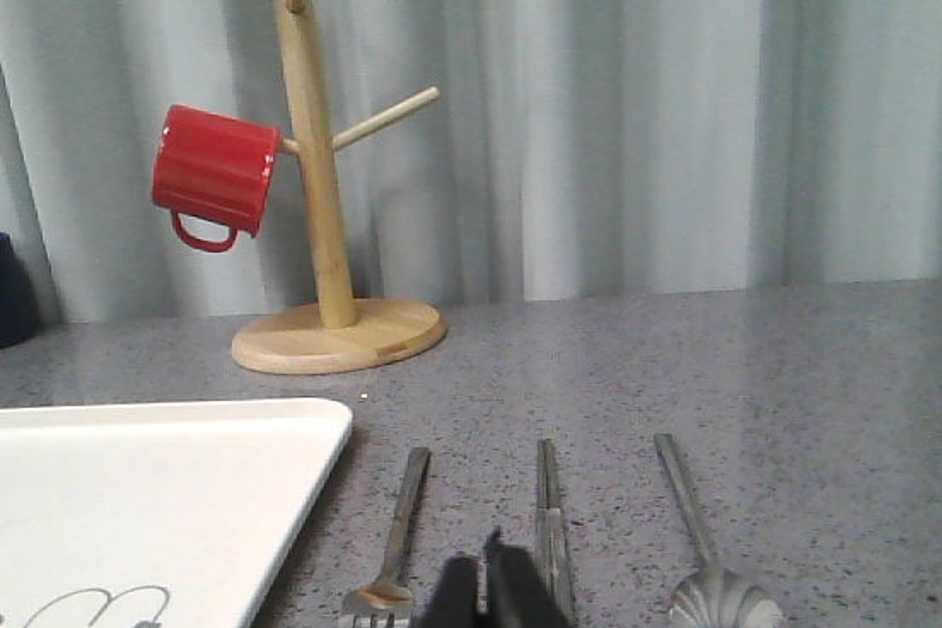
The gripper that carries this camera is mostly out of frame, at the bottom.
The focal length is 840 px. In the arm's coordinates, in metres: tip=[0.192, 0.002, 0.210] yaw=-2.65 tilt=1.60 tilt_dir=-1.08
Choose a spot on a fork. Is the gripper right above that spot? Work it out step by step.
Fork: pixel (377, 610)
Spot straight below the gripper: below the picture
Gap right in the picture ≈ -0.041 m
Gap up in the picture ≈ 0.127 m
Picture right, in the arm's axes = (cos(yaw), sin(yaw)) = (cos(-2.65), sin(-2.65)) = (-0.882, -0.472)
Picture up, in the arm's axes = (-sin(yaw), cos(yaw)) = (0.472, -0.882)
Move = gap right × picture right + gap up × picture up = -0.041 × (-0.882, -0.472) + 0.127 × (0.472, -0.882) = (0.096, -0.093) m
Target = tip + move = (0.192, 0.002) + (0.096, -0.093) = (0.288, -0.091) m
Length of the move = √(0.096² + (-0.093)²) = 0.134 m
Lined up (within 0.02 m)? 0.134 ≥ 0.02, so no
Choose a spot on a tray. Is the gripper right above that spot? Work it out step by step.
Tray: pixel (111, 541)
Spot straight below the gripper: below the picture
Gap right in the picture ≈ -0.162 m
Gap up in the picture ≈ 0.209 m
Picture right, in the arm's axes = (cos(yaw), sin(yaw)) = (cos(-2.65), sin(-2.65)) = (-0.882, -0.472)
Picture up, in the arm's axes = (-sin(yaw), cos(yaw)) = (0.472, -0.882)
Move = gap right × picture right + gap up × picture up = -0.162 × (-0.882, -0.472) + 0.209 × (0.472, -0.882) = (0.242, -0.108) m
Target = tip + move = (0.192, 0.002) + (0.242, -0.108) = (0.434, -0.106) m
Length of the move = √(0.242² + (-0.108)²) = 0.265 m
Lined up (within 0.02 m)? 0.265 ≥ 0.02, so no
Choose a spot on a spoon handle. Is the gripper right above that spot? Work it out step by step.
Spoon handle: pixel (666, 442)
Spot straight below the gripper: below the picture
Gap right in the picture ≈ 0.080 m
Gap up in the picture ≈ 0.275 m
Picture right, in the arm's axes = (cos(yaw), sin(yaw)) = (cos(-2.65), sin(-2.65)) = (-0.882, -0.472)
Picture up, in the arm's axes = (-sin(yaw), cos(yaw)) = (0.472, -0.882)
Move = gap right × picture right + gap up × picture up = 0.080 × (-0.882, -0.472) + 0.275 × (0.472, -0.882) = (0.059, -0.280) m
Target = tip + move = (0.192, 0.002) + (0.059, -0.280) = (0.251, -0.278) m
Length of the move = √(0.059² + (-0.280)²) = 0.286 m
Lined up (within 0.02 m)? 0.286 ≥ 0.02, so no
